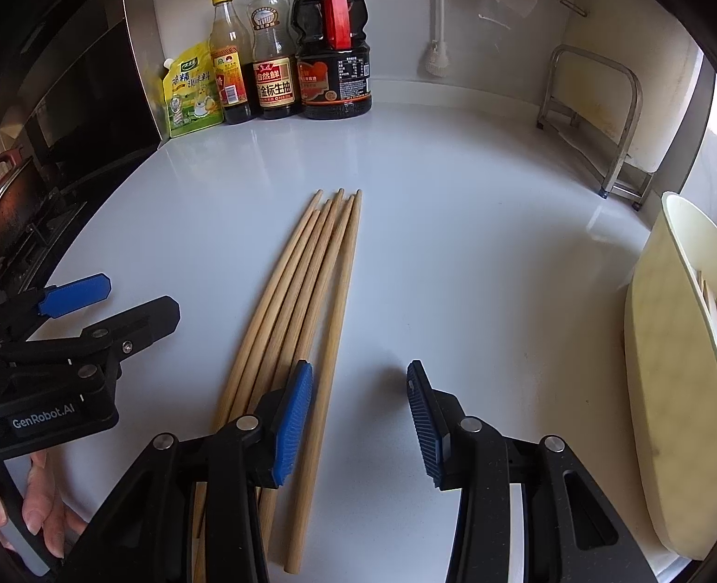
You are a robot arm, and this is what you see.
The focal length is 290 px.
Is the point at (505, 324) or is the point at (498, 121) the farther one from the camera? Answer: the point at (498, 121)
Is the point at (361, 140) or is the point at (476, 228) the farther one from the camera? Answer: the point at (361, 140)
Is the point at (453, 87) or is the point at (372, 534) the farther one from the camera? Answer: the point at (453, 87)
Need depth of the point at (490, 456) from the camera. Answer: 6.0 cm
Compute the norm of the vector from the point at (361, 140) to the point at (498, 121). Answer: 25.0 cm
Distance between the point at (476, 228) and the point at (490, 456) please Answer: 16.7 cm
